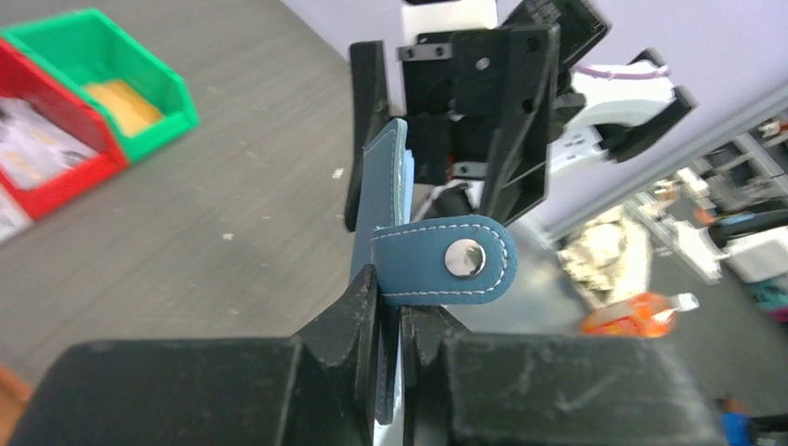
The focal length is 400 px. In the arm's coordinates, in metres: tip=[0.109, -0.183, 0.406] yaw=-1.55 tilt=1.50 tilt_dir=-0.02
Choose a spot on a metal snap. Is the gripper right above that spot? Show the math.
Metal snap: at (466, 255)
Spot straight below the gripper: (206, 426)
Error right in the image ≈ -0.006 m (as if seen from straight overhead; perspective puts the point's pixel right of the landing spot)
Error up in the image ≈ -0.021 m (as if seen from straight overhead; perspective puts the point's pixel above the landing spot)
Image right, in the arm's axes = (cos(yaw), sin(yaw)) = (cos(-1.55), sin(-1.55)) = (0.021, -1.000)
Image up, in the arm's axes = (-sin(yaw), cos(yaw)) = (1.000, 0.021)
Move = error right · image right + error up · image up = -0.006 · (0.021, -1.000) + (-0.021) · (1.000, 0.021) = (-0.021, 0.006) m
Target = tip + move = (0.109, -0.183) + (-0.021, 0.006) = (0.088, -0.177) m
Length of the move = √((-0.021)² + 0.006²) = 0.022 m
Lined up (within 0.02 m)? 0.022 ≥ 0.02, so no
